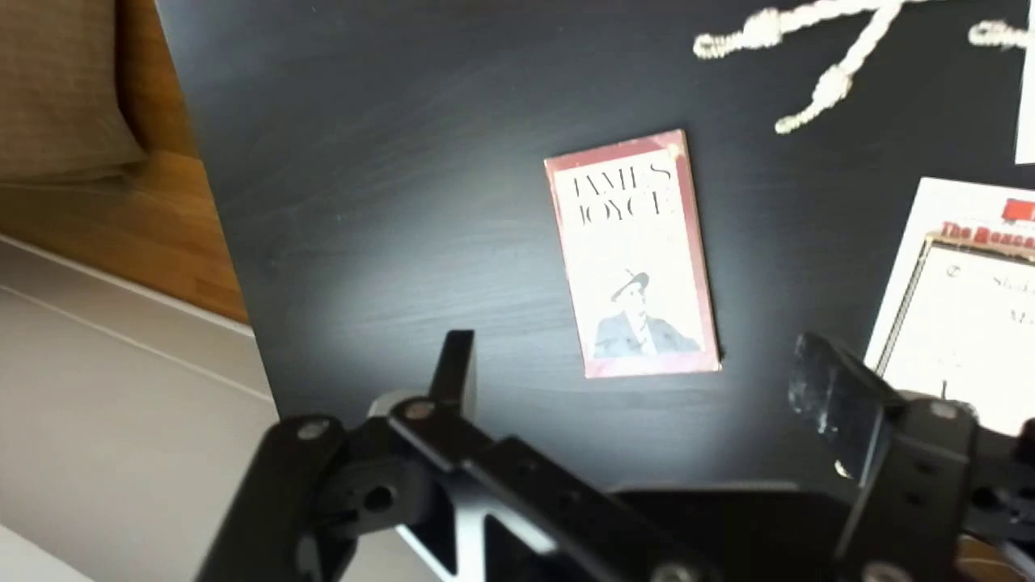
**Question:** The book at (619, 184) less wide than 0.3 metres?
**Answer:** Yes.

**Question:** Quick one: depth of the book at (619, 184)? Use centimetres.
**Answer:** Around 45.2 centimetres.

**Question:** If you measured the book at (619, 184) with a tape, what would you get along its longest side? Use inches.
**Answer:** Around 7.3 inches.

